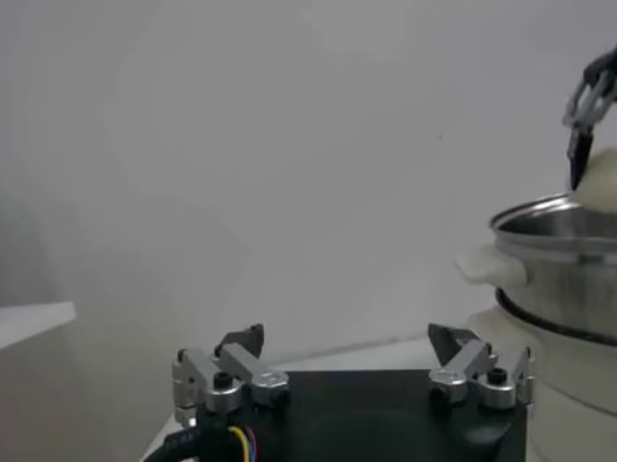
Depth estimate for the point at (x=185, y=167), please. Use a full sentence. In this image, the depth of the point at (x=185, y=167) is roughly 691 mm.
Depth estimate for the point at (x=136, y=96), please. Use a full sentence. In this image, the depth of the point at (x=136, y=96) is roughly 680 mm.
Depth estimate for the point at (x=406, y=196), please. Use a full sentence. In this image, the depth of the point at (x=406, y=196) is roughly 672 mm.
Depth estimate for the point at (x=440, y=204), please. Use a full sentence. In this image, the depth of the point at (x=440, y=204) is roughly 670 mm.
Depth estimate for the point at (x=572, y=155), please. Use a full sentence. In this image, the depth of the point at (x=572, y=155) is roughly 390 mm.
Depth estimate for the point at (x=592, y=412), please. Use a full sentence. In this image, the depth of the point at (x=592, y=412) is roughly 291 mm.
